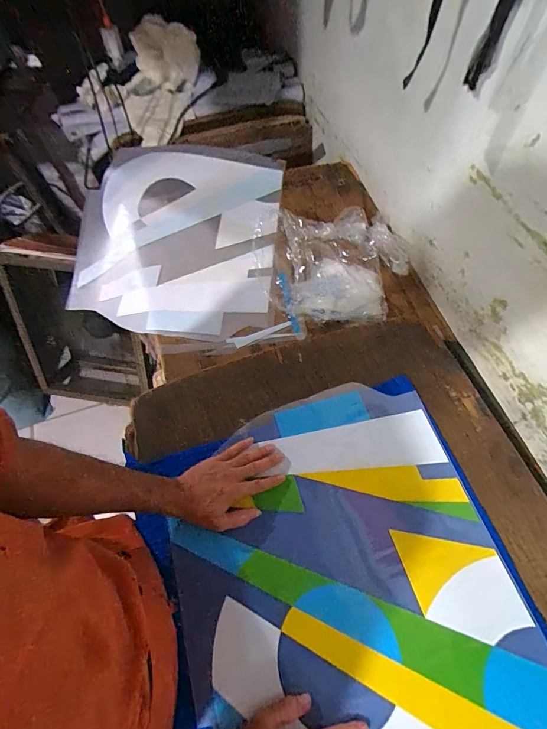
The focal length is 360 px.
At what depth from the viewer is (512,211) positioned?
55.6 centimetres

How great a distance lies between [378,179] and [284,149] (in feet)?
0.860

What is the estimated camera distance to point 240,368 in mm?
680

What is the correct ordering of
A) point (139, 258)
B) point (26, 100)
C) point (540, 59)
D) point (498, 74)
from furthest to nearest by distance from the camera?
point (26, 100) > point (139, 258) > point (498, 74) > point (540, 59)

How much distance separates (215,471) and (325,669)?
298 millimetres

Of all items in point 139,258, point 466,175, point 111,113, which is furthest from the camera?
point 111,113

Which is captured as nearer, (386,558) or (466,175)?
(386,558)

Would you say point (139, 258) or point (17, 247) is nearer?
point (139, 258)

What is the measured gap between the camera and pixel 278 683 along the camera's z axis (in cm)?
46.4

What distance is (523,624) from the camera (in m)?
0.493

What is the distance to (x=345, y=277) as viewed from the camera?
2.667 ft

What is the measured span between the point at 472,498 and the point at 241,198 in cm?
82.5

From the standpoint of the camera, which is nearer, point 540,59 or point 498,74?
point 540,59

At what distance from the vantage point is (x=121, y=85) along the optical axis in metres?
1.116

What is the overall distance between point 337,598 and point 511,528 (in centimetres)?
28.8

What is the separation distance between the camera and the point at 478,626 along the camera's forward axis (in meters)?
0.494

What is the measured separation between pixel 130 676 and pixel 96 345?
1416 millimetres

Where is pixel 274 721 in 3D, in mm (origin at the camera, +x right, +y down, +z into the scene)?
(2, 425, 429)

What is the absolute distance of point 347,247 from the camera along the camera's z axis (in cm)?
83.2

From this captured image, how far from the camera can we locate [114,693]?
29.5cm

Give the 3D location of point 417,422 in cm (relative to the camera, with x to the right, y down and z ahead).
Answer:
(25.2, 10.1, 63.1)

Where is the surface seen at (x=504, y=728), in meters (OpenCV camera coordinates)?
(0.282, 0.444, 0.439)

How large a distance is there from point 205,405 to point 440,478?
41.3cm
